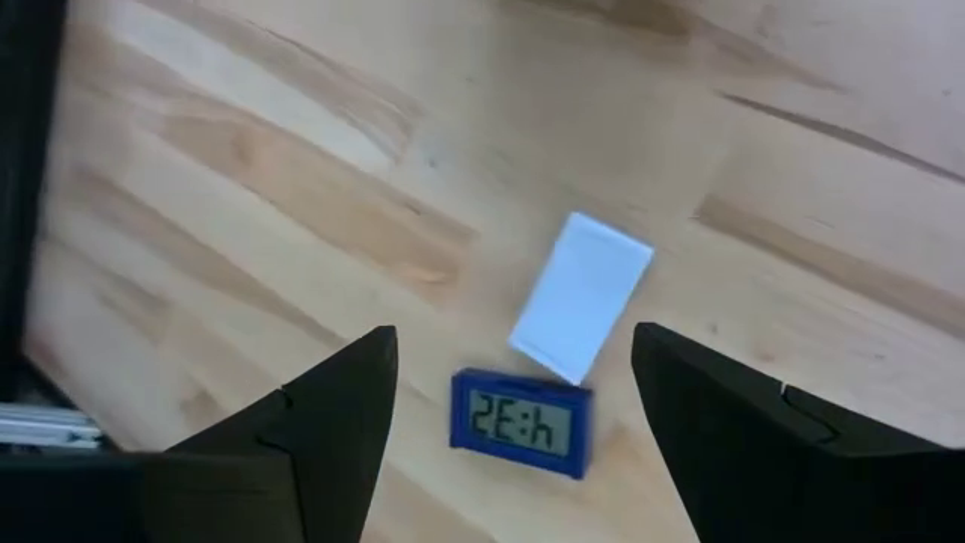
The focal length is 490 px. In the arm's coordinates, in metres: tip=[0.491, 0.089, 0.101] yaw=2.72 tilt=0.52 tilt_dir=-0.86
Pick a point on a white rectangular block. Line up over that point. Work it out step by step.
White rectangular block: at (597, 263)
Where the gripper would land: (617, 289)
Offset right in the image ≈ -0.008 m
Offset up in the image ≈ 0.011 m
Image right, in the arm's axes = (cos(yaw), sin(yaw)) = (cos(2.72), sin(2.72)) = (-0.912, 0.409)
Image up, in the arm's axes = (-sin(yaw), cos(yaw)) = (-0.409, -0.912)
Move = offset right × image right + offset up × image up = -0.008 × (-0.912, 0.409) + 0.011 × (-0.409, -0.912) = (0.003, -0.013) m
Target = tip + move = (0.491, 0.089) + (0.003, -0.013) = (0.494, 0.076) m
Distance to move = √(0.003² + (-0.013)²) = 0.013 m
Already lined up (within 0.02 m)? 0.013 < 0.02, so yes
